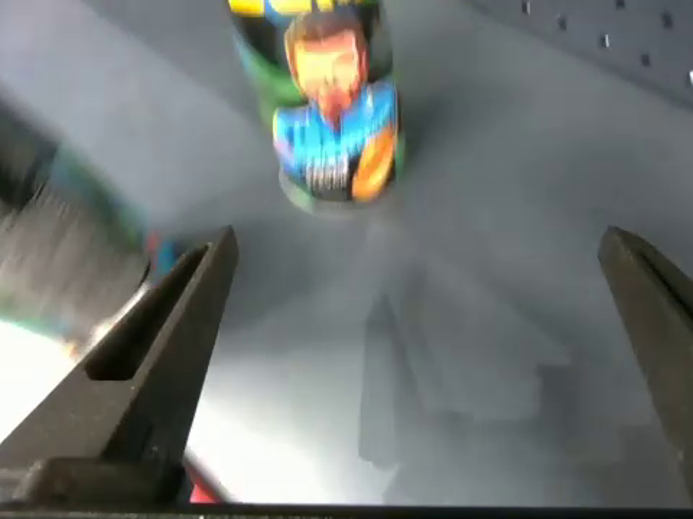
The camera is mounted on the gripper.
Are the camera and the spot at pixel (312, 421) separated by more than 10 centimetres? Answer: yep
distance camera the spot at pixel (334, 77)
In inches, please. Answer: 6.6 inches
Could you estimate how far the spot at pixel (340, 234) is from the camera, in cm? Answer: 23.3 centimetres
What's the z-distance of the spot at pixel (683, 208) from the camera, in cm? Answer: 22.0 centimetres
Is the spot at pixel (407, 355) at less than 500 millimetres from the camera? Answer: yep
